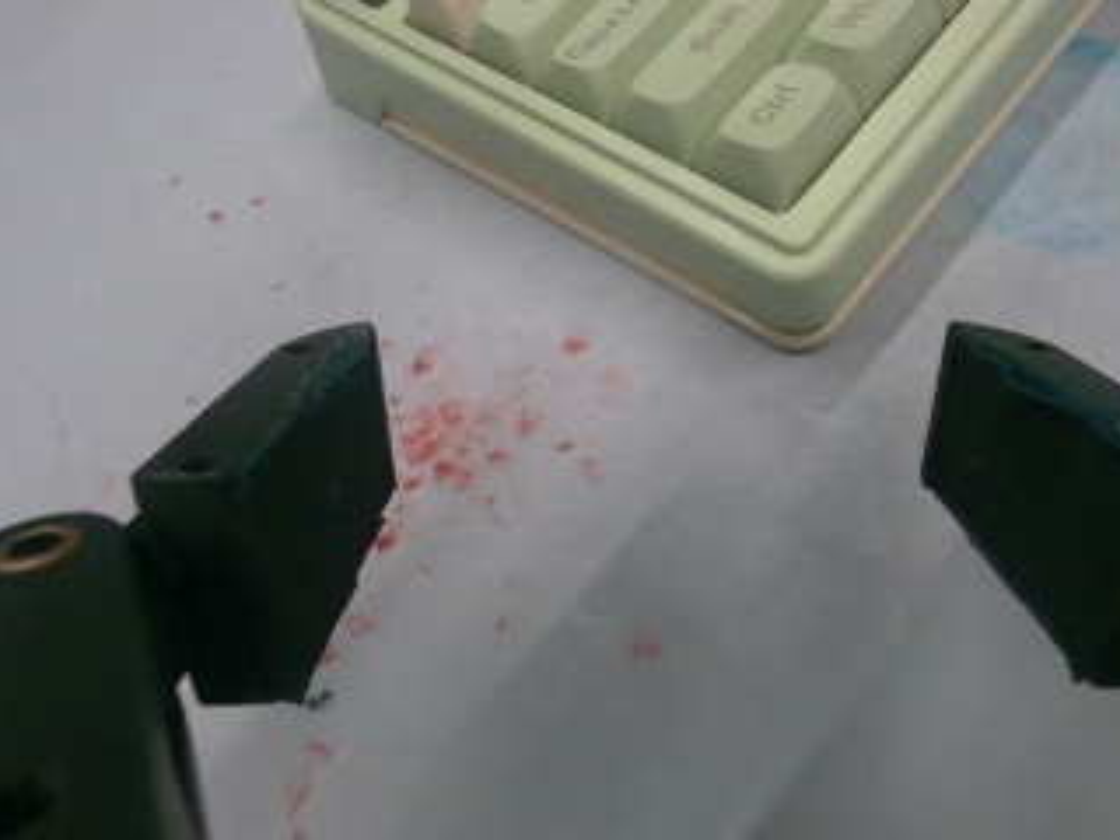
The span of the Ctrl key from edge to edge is 2.2 cm.
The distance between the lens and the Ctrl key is 11.8 cm.
